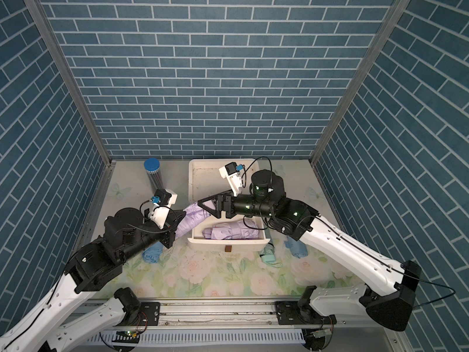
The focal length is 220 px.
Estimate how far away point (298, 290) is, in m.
0.811
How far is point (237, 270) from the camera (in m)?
0.855
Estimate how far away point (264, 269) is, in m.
0.857
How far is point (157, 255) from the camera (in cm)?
86.1
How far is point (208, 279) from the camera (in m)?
0.834
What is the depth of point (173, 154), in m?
1.248
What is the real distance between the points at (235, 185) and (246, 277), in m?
0.447
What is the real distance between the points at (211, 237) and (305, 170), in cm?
77.0
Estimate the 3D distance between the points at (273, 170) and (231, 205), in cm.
72.0
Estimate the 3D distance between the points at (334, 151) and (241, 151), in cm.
46.9
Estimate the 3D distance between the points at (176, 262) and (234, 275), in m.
0.236
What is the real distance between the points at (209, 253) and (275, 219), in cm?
46.6
